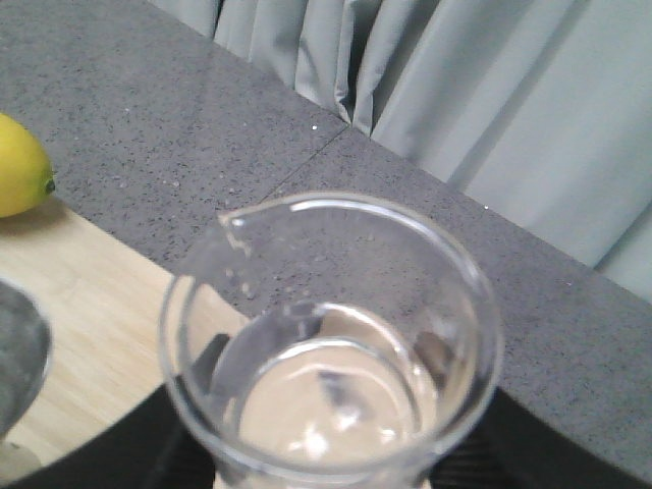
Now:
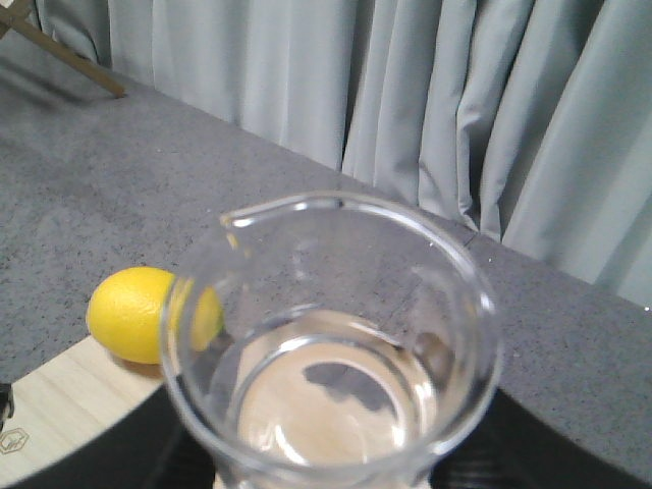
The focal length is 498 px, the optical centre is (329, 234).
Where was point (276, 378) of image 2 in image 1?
moved
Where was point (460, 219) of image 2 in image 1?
[335, 108]
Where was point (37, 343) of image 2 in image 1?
out of view
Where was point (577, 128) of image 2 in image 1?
[456, 24]
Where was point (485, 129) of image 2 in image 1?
[372, 8]
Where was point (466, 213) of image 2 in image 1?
[341, 102]
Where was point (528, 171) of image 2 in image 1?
[405, 64]
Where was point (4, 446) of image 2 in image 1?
out of view
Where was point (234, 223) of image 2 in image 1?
moved
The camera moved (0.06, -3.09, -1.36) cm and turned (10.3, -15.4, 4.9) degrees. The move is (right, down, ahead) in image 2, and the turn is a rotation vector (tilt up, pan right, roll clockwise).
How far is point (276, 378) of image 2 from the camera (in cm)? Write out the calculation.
In image 1: it moved, so can't triangulate
Depth by eye ≈ 12.1 cm
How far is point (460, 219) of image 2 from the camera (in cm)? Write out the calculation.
In image 1: (335, 108)
Lens distortion: small
Corrected for the turn = (335, 108) rotated by (-10.3, 15.4, -4.9) degrees = (463, 192)
Shift in y = 192 − 219 = -27 px
Pixels from centre = 192 − 234 = -42 px
Depth = (focal length × move down − pixels from centre × move ahead) ÷ shift = (498 × (-3.09) − (-42) × (-1.36)) ÷ (-27) = (-1538.82 − 57.12) ÷ (-27) = -1595.94 ÷ (-27) = 59.1 cm
